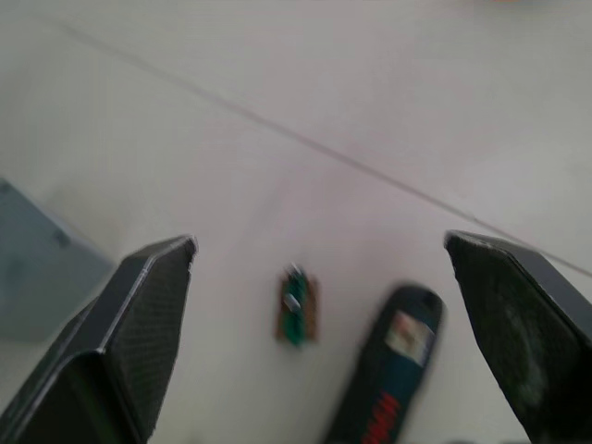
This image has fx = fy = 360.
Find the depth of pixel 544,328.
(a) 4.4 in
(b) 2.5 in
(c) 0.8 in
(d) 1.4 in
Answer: b
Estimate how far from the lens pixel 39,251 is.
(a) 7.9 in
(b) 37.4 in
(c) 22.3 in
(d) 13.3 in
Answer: a
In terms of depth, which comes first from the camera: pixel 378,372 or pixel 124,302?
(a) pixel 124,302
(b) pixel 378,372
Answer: a
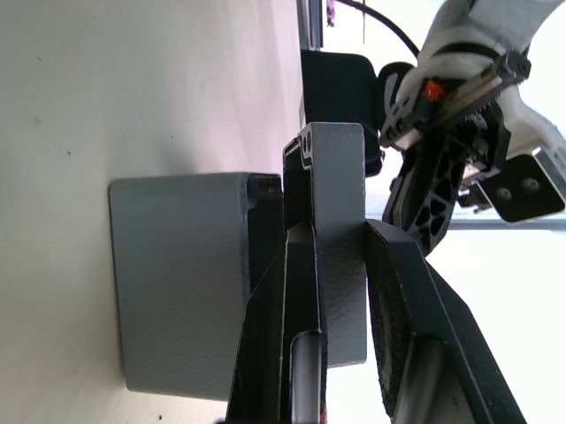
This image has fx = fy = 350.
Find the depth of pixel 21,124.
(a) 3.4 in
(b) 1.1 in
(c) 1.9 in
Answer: a
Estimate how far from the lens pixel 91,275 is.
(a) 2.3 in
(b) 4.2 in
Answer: b
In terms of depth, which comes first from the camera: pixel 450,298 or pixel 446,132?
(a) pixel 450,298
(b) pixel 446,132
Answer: a
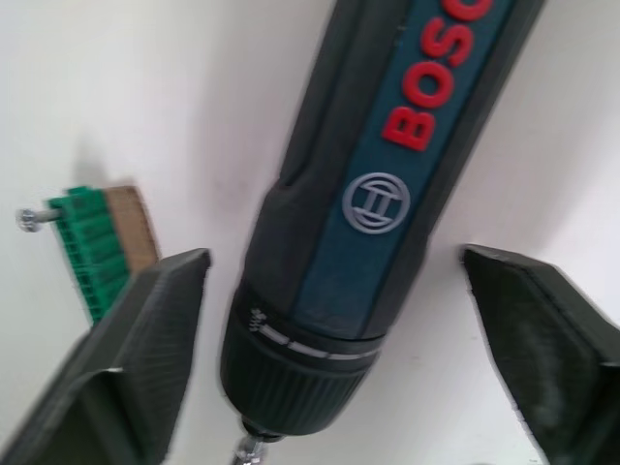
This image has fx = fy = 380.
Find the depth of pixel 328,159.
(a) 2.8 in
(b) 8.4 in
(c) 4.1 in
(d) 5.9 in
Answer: a
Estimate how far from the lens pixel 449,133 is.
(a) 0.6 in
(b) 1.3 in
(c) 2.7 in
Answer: c
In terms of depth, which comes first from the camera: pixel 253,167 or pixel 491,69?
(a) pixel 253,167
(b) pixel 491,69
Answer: b
